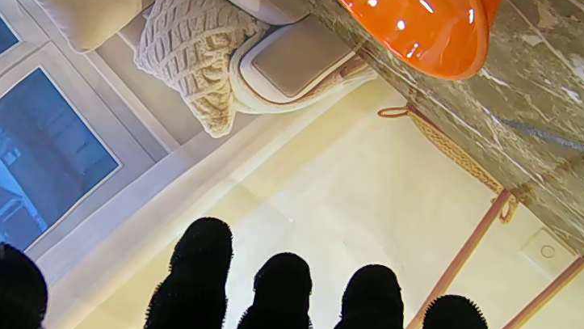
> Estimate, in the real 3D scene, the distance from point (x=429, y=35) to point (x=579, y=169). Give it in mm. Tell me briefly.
Somewhere around 170 mm.
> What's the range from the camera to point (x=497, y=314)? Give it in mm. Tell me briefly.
Around 462 mm.
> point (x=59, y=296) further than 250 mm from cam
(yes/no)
Yes
